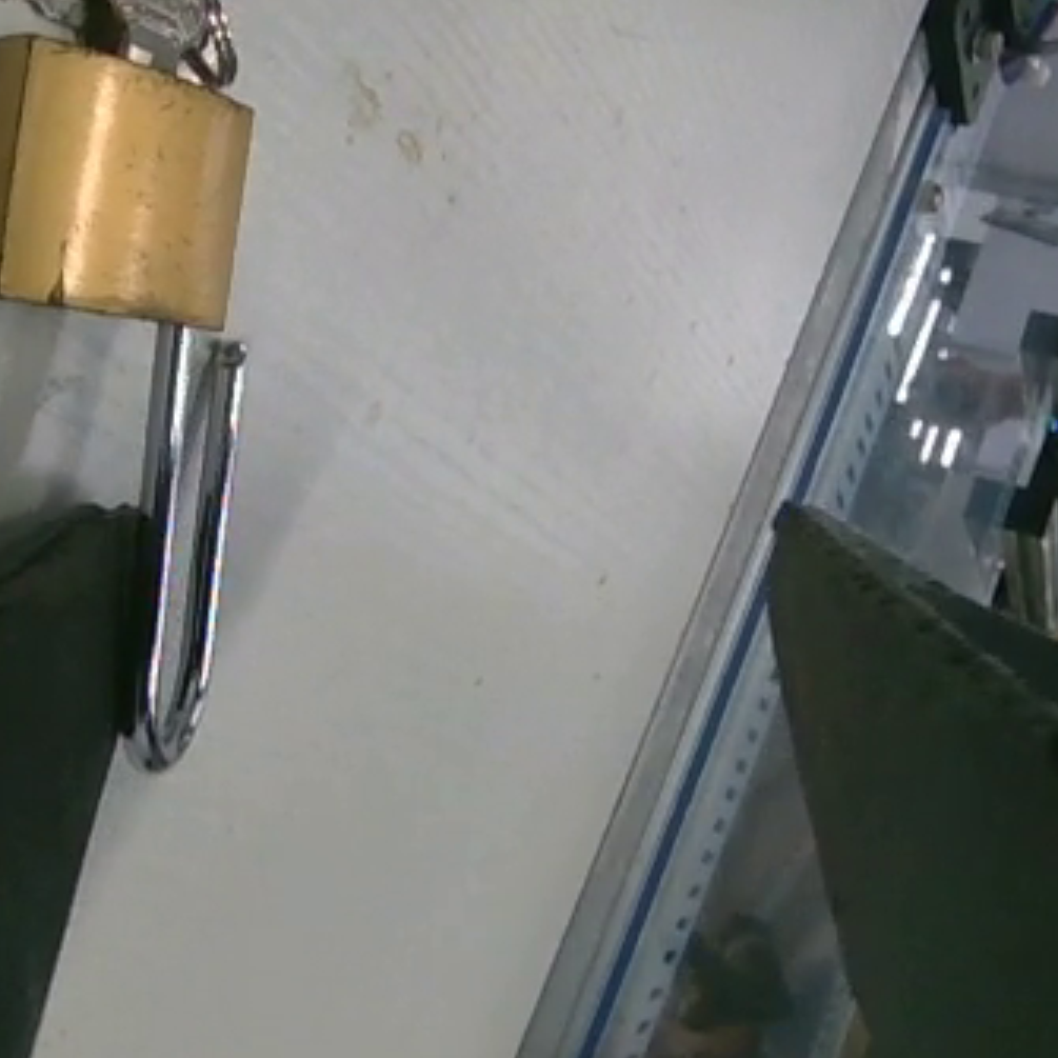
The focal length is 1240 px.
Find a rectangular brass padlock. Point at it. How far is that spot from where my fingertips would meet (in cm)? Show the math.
Where the fingertips would meet: at (438, 532), depth: about 14.9 cm
Rectangular brass padlock: at (108, 181), depth: about 12.3 cm
Forward = object depth - fingertip depth = 12.3 - 14.9 = -2.6 cm
Right of the fingertips: about -3.3 cm
Down from the fingertips: about -3.8 cm
Straight-line distance = sqrt(forward^2 + right^2 + down^2) = sqrt((-2.6)^2 + (-3.3)^2 + (-3.8)^2) = 5.7 cm
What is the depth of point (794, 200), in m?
0.324
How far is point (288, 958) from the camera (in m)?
0.208
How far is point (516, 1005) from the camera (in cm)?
29.5
